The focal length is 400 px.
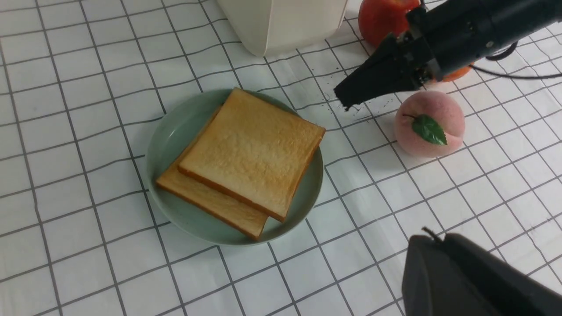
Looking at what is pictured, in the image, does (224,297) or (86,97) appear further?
(86,97)

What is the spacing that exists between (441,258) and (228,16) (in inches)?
18.51

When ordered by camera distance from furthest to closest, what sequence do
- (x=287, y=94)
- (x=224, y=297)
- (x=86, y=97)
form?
(x=287, y=94), (x=86, y=97), (x=224, y=297)

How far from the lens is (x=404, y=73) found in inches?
14.19

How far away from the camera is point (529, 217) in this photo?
1.563 ft

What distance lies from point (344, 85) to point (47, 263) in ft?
1.04

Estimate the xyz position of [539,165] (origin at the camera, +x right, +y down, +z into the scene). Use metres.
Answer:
(0.326, 0.003, 0.509)

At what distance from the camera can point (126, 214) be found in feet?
1.26

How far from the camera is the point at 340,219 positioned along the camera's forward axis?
0.42 meters

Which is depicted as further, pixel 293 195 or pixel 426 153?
pixel 426 153

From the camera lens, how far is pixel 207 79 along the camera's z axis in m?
0.47

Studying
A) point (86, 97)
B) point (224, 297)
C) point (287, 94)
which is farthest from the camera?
point (287, 94)

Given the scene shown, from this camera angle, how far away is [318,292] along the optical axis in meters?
0.39

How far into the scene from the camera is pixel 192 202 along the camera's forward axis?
38.7 centimetres

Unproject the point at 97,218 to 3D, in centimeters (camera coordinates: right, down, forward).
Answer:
(-17.6, 5.2, 37.7)

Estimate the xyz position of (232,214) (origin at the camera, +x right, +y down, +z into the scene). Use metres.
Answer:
(-0.050, 0.050, 0.385)

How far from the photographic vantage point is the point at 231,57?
0.50 m

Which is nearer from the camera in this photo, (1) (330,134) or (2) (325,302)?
(2) (325,302)

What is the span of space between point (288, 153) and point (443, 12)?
0.19 metres

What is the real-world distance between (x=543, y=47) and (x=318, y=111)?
0.41 meters

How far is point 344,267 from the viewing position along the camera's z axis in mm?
402

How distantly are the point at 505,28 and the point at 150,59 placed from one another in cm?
37.0

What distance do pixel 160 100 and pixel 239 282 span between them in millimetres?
221
